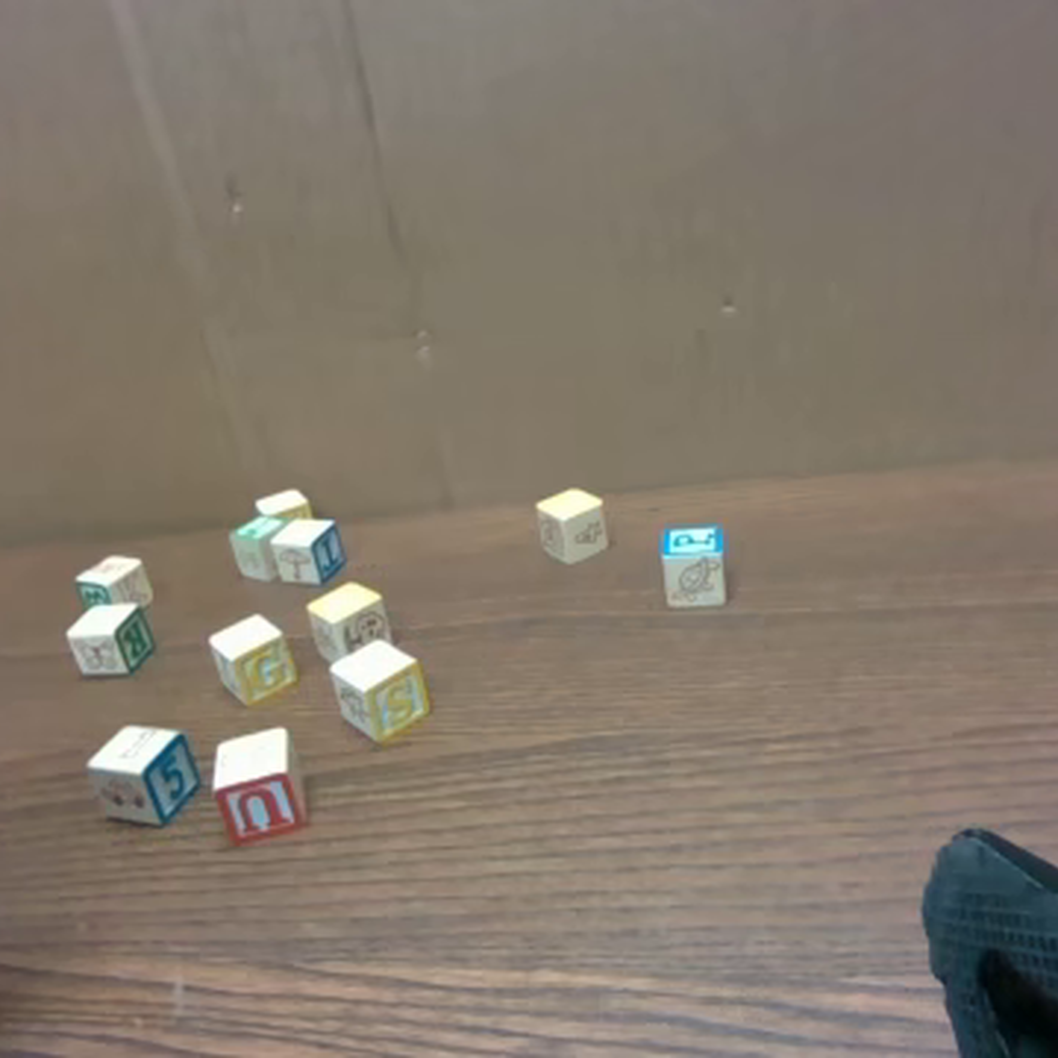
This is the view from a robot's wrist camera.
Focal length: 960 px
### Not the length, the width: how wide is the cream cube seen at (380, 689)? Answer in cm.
4.2 cm

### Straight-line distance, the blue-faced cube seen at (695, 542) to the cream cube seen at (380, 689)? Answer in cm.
17.7 cm

